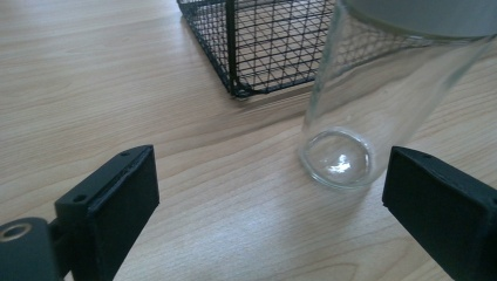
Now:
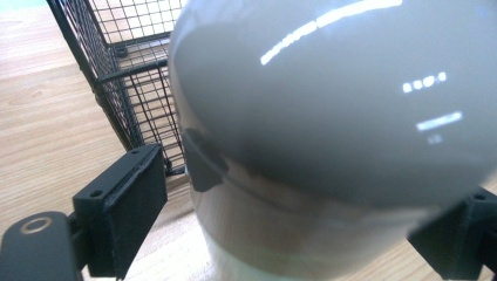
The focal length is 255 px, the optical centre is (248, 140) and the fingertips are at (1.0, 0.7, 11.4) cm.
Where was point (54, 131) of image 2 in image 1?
[144, 65]
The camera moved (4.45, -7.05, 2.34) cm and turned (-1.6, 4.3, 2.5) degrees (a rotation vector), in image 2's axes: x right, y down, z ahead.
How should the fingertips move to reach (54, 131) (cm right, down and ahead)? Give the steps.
Same point in image 1: (144, 65)
Lens distortion: small
With the camera's turn undone = (144, 65) rotated by (1.6, -4.3, -2.5) degrees = (116, 60)
Disparity in y = 60 - 131 = -71 px
Pixels from centre = 60 - 140 = -80 px
Depth = (focal length × move down - pixels from centre × move ahead) / disparity = (255 × (-7.05) - (-80) × 2.34) / (-71) = (-1797.75 - (-187.2)) / (-71) = -1610.55 / (-71) = 22.7 cm
Right of the camera ≈ -17.5 cm
Down from the camera ≈ -0.8 cm
Offset = (right, down, depth) - fingertips = (-17.5, -0.8, 22.7) - (1.0, 0.7, 11.4) = (-18.5, -1.5, 11.3) cm
Between the fingers? no
